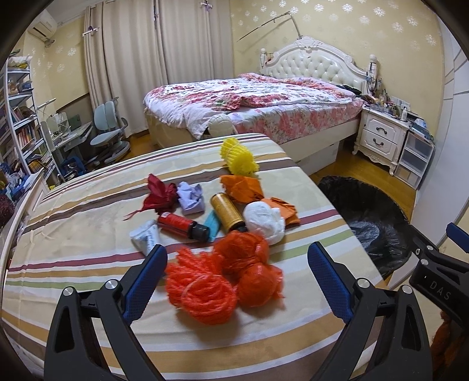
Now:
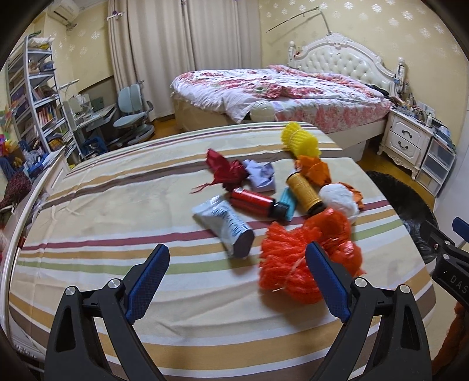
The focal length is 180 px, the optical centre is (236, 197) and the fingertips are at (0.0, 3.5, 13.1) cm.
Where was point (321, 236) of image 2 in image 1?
[224, 260]
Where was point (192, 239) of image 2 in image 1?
[128, 260]
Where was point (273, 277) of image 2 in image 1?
[172, 297]
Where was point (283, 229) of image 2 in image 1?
[188, 253]
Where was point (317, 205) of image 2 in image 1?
[238, 225]
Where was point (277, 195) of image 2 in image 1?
[204, 215]
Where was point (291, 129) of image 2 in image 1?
[227, 146]
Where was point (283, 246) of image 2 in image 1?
[181, 270]
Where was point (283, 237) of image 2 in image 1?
[186, 261]
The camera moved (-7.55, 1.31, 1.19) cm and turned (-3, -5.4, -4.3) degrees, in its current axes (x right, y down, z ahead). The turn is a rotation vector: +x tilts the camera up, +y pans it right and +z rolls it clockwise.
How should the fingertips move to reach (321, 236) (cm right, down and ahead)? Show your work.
In image 1: (224, 260)
Lens distortion: too large to triangulate
Estimated depth ≈ 14.9 cm
Right of the camera ≈ 7.7 cm
Down from the camera ≈ 3.6 cm
Offset = (right, down, depth) − fingertips = (7.7, 3.6, 14.9) − (0.0, 3.5, 13.1) = (7.7, 0.1, 1.8) cm
Between the fingers? no
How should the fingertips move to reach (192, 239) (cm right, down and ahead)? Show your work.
In image 1: (128, 260)
Lens distortion: too large to triangulate
Estimated depth ≈ 19.4 cm
Right of the camera ≈ -5.0 cm
Down from the camera ≈ 4.7 cm
Offset = (right, down, depth) − fingertips = (-5.0, 4.7, 19.4) − (0.0, 3.5, 13.1) = (-5.0, 1.2, 6.3) cm
Between the fingers? no
